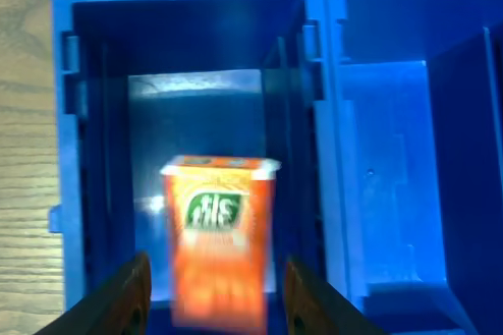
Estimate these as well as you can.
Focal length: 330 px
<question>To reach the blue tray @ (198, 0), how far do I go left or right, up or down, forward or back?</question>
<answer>Travel 0.9 centimeters left, 7.1 centimeters up and 6.3 centimeters forward.</answer>
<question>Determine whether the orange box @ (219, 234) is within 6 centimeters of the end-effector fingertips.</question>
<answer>Yes</answer>
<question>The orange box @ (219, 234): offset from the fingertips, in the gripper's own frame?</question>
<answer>In the end effector's own frame, reaching the orange box @ (219, 234) takes a move of 0.1 centimeters right, 2.2 centimeters down and 4.3 centimeters forward.</answer>
